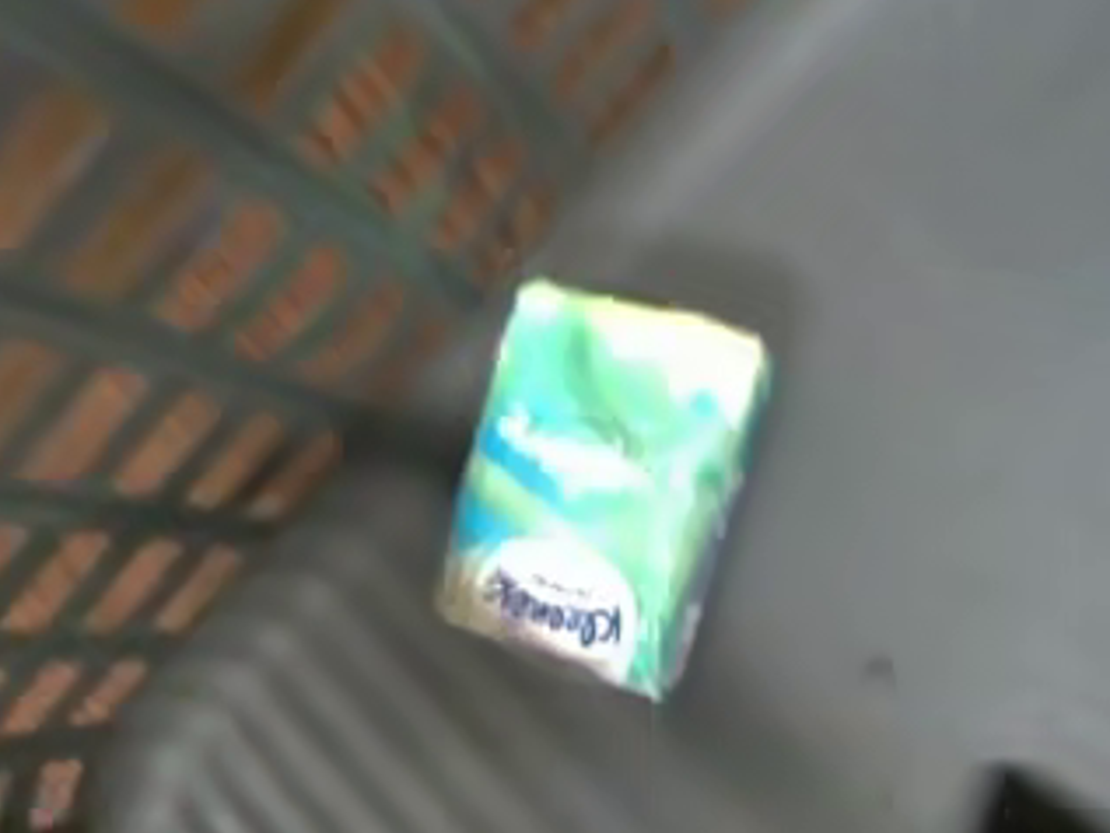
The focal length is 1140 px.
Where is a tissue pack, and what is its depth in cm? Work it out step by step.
Location: (611, 488)
Endpoints: (547, 654), (652, 305)
Size in pixels = √((652 - 547)² + (654 - 305)²) = 364 px
Real size ≈ 7.4 cm
Depth = focal length × real size / size in pixels = 1140 × 7.4 / 364 = 23.2 cm
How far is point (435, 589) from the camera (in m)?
0.265
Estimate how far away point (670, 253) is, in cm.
25.1
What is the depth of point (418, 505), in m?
0.266
